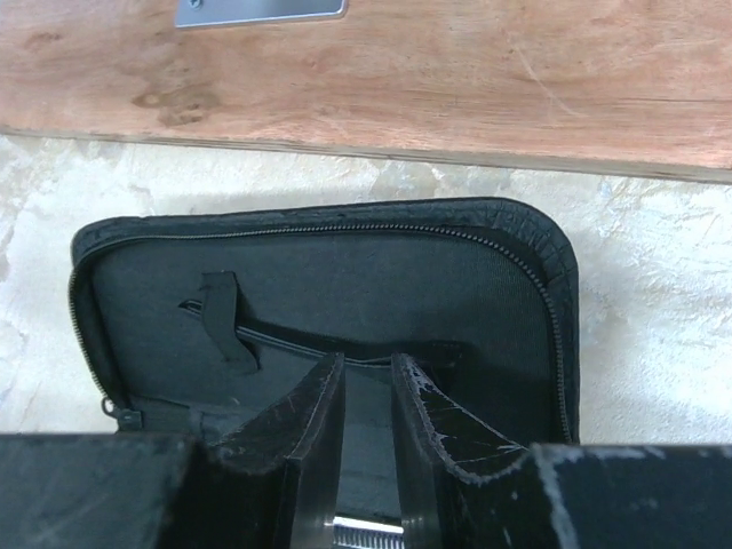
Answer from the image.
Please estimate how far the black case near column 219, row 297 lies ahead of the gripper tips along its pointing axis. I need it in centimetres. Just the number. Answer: 4.6
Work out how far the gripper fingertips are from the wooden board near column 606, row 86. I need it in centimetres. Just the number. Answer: 13.0
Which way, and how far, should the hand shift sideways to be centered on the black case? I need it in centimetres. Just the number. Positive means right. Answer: -5.8
